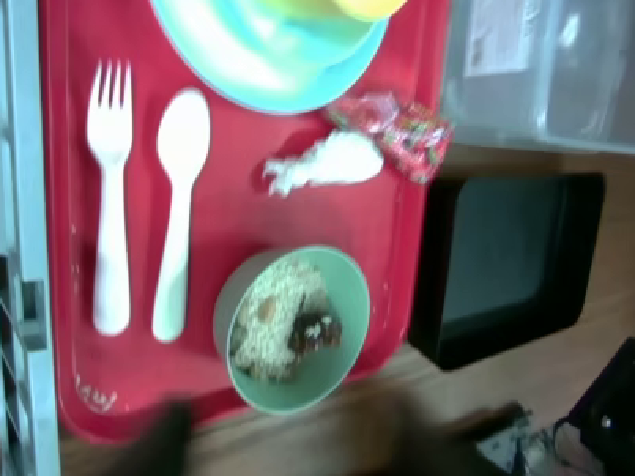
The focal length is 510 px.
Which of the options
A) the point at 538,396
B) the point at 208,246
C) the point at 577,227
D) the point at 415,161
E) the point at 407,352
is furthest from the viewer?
the point at 538,396

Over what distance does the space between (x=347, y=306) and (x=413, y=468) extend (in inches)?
12.85

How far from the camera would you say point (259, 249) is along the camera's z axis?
369mm

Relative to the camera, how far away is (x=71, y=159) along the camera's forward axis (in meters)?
0.279

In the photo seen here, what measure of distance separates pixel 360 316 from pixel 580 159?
1.276 feet

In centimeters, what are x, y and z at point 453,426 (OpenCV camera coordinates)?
(15.0, 21.0, 57.7)

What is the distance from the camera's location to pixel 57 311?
0.940ft

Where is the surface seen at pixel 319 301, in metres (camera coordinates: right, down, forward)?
(0.001, 0.049, 0.395)

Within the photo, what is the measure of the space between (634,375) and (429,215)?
191 mm

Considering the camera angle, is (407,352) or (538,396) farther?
(538,396)

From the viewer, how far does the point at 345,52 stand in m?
0.340

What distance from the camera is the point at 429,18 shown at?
0.412 metres

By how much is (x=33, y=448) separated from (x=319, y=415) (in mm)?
272

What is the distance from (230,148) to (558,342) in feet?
1.798

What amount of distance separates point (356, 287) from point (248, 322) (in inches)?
3.33

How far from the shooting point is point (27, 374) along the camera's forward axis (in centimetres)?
20.0

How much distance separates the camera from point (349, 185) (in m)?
0.406

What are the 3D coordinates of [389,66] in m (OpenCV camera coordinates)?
(0.057, -0.135, 0.404)

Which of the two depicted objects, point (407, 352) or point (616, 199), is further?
point (616, 199)

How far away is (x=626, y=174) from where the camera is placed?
695 millimetres

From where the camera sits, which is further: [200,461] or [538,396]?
[538,396]

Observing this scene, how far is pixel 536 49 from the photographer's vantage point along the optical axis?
0.366 m

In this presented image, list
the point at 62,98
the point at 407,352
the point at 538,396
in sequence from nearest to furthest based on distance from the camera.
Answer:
the point at 62,98, the point at 407,352, the point at 538,396
